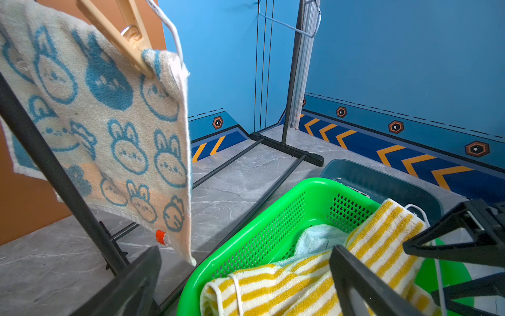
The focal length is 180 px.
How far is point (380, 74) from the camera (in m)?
0.630
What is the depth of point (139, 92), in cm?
16.1
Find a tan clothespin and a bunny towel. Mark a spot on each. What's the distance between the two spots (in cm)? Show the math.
Tan clothespin: at (130, 41), depth ≈ 12.5 cm
Bunny towel: at (109, 116), depth ≈ 18.5 cm
Gap across the image ≈ 7.3 cm
Depth gap = 18.5 - 12.5 = 6.0 cm
Straight-line distance = √(gap across the image² + depth gap²) = √(7.3² + 6.0²) = 9.4 cm
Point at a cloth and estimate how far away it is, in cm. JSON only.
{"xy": [293, 289], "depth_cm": 25.4}
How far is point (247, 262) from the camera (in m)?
0.307
